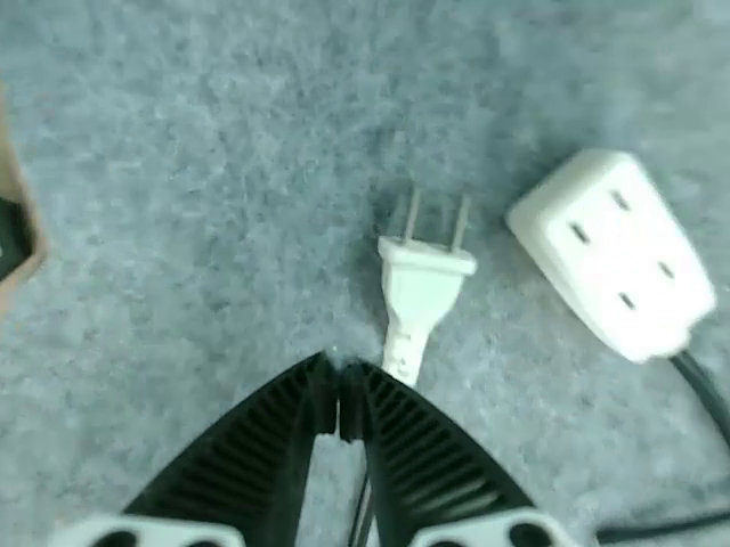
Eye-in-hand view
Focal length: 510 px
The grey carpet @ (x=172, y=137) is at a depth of thirteen centimetres.
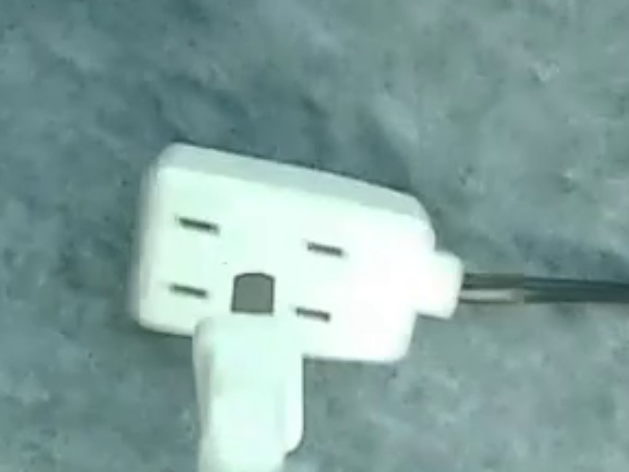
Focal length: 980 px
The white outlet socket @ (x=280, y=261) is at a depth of seventeen centimetres.
